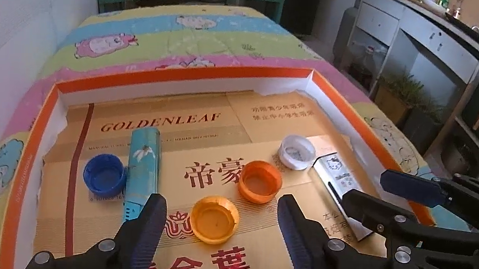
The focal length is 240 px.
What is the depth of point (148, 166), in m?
0.16
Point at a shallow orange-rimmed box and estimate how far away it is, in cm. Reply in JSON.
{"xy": [262, 79], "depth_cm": 26.6}
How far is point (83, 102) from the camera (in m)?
0.22
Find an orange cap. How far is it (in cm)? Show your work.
Position in the image: (261, 181)
Edges: (240, 172), (278, 191)
Size in the image = √((278 - 240)² + (191 - 172)²) = 42 px
Real size ≈ 3.1 cm
Distance = focal length · real size / size in the image = 240 · 3.1 / 42 = 17.7 cm
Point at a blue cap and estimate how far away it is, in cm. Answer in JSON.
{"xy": [104, 171], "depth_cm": 15.1}
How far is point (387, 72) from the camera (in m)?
1.11
